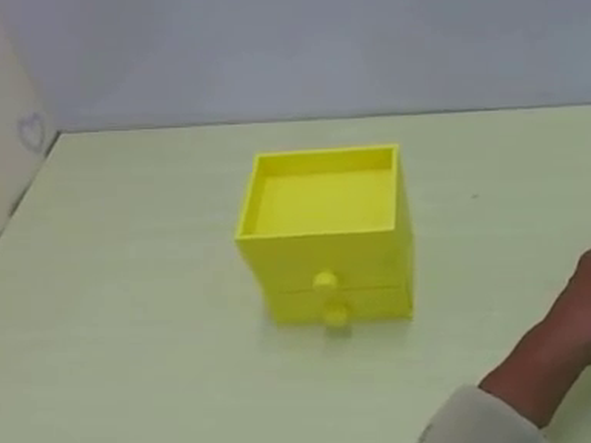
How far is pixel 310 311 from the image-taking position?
559 mm

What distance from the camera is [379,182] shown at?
1.728 feet

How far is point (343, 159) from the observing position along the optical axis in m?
0.55

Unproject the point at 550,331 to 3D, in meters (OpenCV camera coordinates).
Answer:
(0.150, 0.072, 0.418)

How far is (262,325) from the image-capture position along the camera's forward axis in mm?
605

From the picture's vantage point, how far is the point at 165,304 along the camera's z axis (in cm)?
63.9

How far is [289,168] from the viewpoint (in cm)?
55.6

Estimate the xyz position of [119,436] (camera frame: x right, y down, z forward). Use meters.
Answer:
(-0.129, 0.177, 0.560)

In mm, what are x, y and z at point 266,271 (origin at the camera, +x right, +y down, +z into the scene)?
(-20, 41, 533)

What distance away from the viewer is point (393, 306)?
0.57 metres

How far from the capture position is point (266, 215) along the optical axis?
0.53 meters

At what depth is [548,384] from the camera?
40.4 cm
